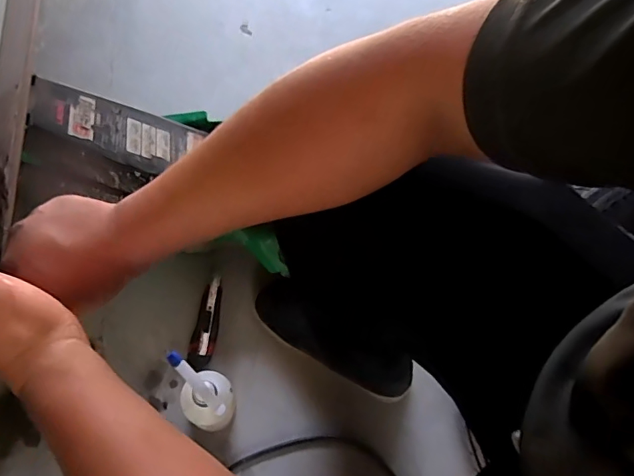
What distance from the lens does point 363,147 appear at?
11.81 inches

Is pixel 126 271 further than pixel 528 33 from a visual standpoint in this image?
Yes

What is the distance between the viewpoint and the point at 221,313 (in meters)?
0.81

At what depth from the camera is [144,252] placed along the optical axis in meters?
0.36

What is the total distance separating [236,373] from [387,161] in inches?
22.10

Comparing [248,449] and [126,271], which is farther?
[248,449]

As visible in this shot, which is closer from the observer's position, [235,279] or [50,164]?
[50,164]

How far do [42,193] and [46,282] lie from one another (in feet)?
1.18

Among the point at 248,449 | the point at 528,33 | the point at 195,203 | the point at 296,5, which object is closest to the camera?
the point at 528,33

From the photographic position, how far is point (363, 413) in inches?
31.09

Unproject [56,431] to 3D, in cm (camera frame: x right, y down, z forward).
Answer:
(-14.8, 11.0, 26.4)

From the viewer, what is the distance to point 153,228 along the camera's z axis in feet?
1.17

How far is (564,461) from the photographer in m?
0.31

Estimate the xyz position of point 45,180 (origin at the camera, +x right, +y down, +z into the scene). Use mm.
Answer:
(-376, -80, 648)

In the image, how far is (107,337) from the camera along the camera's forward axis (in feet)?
2.54

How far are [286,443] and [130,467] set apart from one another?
0.52 metres

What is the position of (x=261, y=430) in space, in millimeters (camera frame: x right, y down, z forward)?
(-87, 297, 742)

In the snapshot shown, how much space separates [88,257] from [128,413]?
0.14m

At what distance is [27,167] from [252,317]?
40.6cm

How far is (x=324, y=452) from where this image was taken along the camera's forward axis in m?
0.73

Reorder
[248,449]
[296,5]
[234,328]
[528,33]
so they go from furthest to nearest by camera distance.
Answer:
[296,5] > [234,328] > [248,449] > [528,33]

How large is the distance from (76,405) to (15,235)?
0.548 ft

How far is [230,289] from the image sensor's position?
0.82 meters
